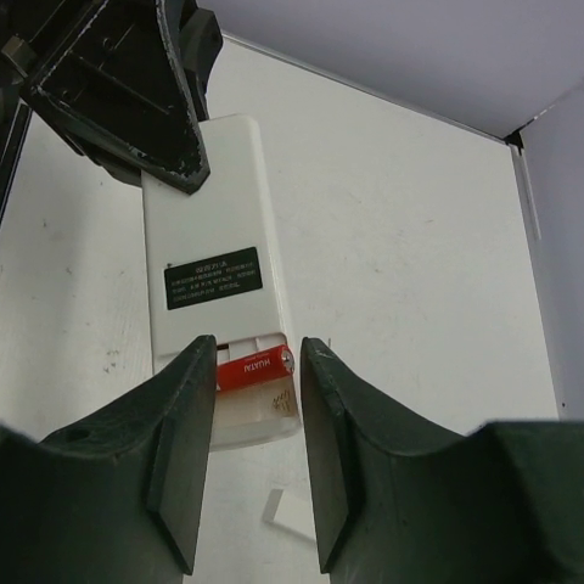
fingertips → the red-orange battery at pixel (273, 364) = 1.1 cm.
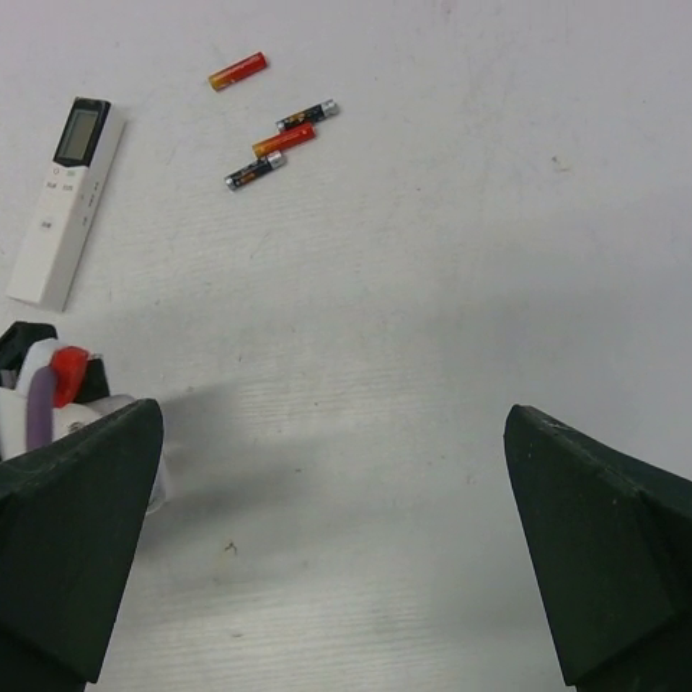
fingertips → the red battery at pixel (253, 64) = 33.5 cm.
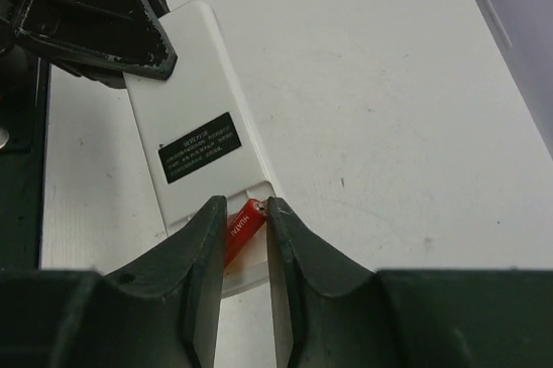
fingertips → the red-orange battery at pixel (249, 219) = 0.8 cm.
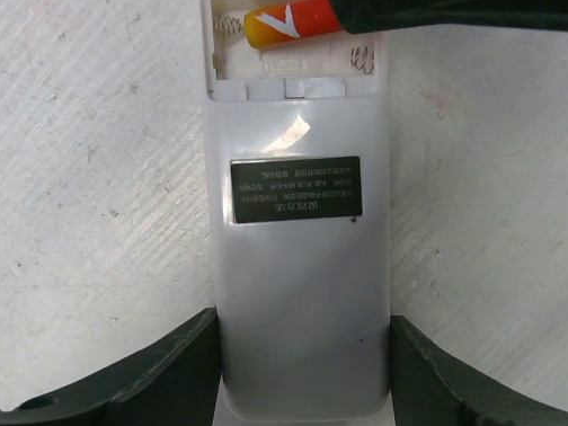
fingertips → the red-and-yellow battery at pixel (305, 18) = 9.1 cm.
